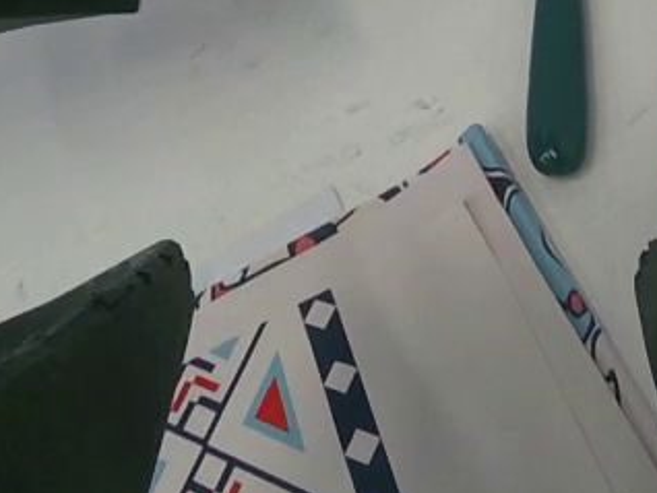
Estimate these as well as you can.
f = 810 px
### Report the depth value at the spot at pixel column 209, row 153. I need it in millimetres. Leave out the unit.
258

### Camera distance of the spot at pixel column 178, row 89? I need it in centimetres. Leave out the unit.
27.8

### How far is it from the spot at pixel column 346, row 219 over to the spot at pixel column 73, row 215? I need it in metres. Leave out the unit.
0.103

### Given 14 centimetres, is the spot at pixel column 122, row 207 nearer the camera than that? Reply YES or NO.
NO.

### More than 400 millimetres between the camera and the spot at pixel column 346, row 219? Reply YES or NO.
NO.

